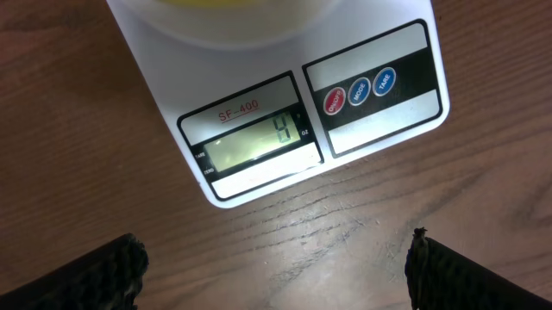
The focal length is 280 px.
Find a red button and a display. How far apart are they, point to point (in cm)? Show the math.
Red button: pixel (334, 100), depth ≈ 15.3 cm
Display: pixel (272, 133), depth ≈ 15.7 cm
Gap across the image ≈ 3.8 cm
Depth gap = 15.7 − 15.3 = 0.4 cm
Straight-line distance = √(gap across the image² + depth gap²) = √(3.8² + 0.4²) = 3.8 cm
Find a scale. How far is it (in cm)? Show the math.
Pixel: (282, 106)
Edges: (157, 104), (448, 104)
Size in pixels = 448 − 157 = 291 px
Actual size ≈ 16.2 cm
Distance = focal length × actual size ÷ size in pixels = 280 × 16.2 ÷ 291 = 15.6 cm
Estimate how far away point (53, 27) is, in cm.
16.0
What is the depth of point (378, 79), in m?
0.15
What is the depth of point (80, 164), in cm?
17.8
